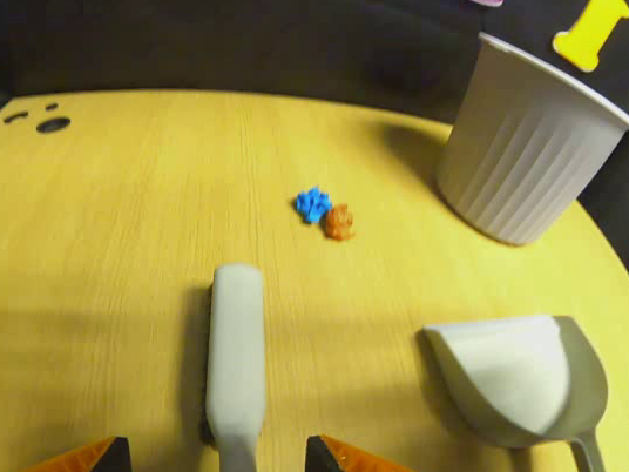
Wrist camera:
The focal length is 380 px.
nearest to cam (the spot at 302,60|the spot at 39,330): The spot at 39,330
viewer distance to the spot at 0,149: 0.37 m
camera range to the desktop near 74,315: 0.25 m
depth of the spot at 56,338: 0.23 m
the spot at 106,230 camera distance: 0.32 m
camera-to-spot at 1,28 distance: 0.33 m
estimated depth of the spot at 410,242: 0.41 m
